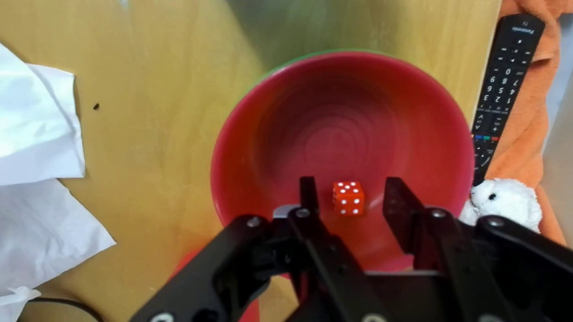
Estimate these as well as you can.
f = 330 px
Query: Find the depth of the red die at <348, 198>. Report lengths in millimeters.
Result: 187 millimeters
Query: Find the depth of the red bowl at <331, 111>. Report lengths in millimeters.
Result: 182 millimeters
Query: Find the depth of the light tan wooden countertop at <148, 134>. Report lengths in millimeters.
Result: 194 millimeters
